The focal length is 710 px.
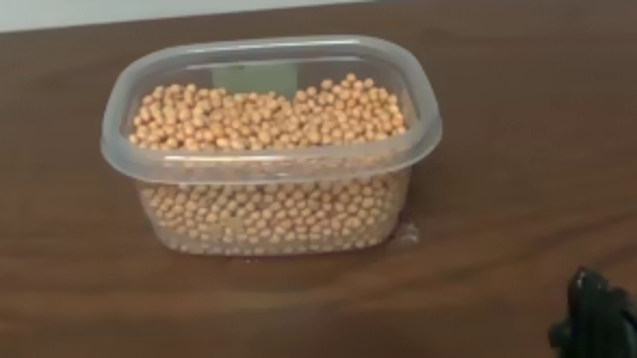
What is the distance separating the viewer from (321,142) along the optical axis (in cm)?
33.8

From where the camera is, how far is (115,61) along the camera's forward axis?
1.755ft

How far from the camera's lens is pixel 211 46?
38.8 cm

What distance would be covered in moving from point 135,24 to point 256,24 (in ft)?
0.353

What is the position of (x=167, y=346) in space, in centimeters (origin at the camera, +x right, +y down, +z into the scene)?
(-6.7, 7.4, 31.2)

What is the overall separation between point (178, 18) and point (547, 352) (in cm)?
41.2

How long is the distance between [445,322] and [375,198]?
0.198 ft

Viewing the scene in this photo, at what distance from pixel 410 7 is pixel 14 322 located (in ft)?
1.376

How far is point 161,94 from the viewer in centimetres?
36.7

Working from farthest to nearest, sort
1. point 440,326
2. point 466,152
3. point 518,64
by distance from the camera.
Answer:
point 518,64, point 466,152, point 440,326

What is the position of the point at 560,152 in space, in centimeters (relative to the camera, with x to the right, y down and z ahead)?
(13.6, -1.6, 43.2)

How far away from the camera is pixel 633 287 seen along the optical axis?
1.136 ft

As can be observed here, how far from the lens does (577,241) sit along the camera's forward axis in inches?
14.55

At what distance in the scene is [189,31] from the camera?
1.892 feet

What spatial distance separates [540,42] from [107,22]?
353mm

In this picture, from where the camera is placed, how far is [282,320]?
1.071 feet

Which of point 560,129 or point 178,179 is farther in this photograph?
point 560,129

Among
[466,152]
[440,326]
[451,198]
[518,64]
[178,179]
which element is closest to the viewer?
[178,179]

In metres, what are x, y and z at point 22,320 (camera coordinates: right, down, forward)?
(-0.140, 0.067, 0.322)

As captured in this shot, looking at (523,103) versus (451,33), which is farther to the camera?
(451,33)

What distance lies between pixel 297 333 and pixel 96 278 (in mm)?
105

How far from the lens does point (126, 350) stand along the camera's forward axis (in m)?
0.309

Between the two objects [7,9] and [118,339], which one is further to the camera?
[7,9]
